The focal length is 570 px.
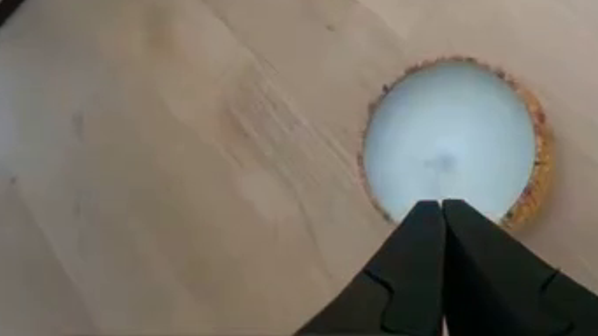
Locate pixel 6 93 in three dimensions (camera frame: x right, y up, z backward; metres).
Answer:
(-0.159, 0.042, -0.334)

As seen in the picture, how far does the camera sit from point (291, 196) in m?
0.235

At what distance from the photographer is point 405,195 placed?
0.583 ft

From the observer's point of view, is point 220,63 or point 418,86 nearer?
point 418,86

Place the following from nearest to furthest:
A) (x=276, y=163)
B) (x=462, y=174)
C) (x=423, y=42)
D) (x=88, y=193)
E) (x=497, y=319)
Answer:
1. (x=497, y=319)
2. (x=462, y=174)
3. (x=423, y=42)
4. (x=276, y=163)
5. (x=88, y=193)

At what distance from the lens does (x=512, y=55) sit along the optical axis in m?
0.195

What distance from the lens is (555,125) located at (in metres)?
0.185

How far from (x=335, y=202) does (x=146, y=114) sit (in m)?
0.109

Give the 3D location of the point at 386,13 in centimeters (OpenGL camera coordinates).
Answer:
(3.5, 6.2, -22.3)

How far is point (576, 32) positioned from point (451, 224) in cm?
13.2

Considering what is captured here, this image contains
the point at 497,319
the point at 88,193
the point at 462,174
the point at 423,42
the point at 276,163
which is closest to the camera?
the point at 497,319

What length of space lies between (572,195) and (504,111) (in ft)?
0.140

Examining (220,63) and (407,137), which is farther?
(220,63)

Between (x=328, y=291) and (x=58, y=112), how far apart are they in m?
0.178

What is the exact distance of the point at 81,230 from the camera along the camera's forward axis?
0.292 m

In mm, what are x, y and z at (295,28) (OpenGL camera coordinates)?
(-1, 60, -244)

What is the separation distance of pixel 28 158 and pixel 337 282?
188 mm

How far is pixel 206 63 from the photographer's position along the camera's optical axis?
10.48 inches

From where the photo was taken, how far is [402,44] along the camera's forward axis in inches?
8.56

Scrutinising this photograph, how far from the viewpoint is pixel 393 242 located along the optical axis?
0.275 ft

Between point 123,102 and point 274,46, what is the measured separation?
8.7 cm

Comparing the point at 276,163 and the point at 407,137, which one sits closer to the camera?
the point at 407,137

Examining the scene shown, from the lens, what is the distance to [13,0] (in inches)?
13.39
